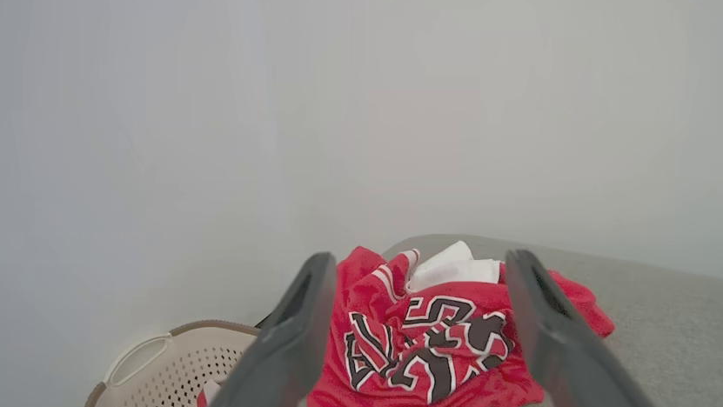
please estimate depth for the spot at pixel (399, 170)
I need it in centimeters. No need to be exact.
75cm.
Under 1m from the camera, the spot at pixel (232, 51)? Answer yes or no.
Yes.
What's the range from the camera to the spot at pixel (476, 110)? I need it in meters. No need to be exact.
0.65m.
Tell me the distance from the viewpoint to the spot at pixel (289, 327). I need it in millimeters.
81mm.
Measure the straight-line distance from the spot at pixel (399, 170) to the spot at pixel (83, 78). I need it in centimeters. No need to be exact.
47cm.
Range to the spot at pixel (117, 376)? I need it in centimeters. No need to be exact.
72cm.
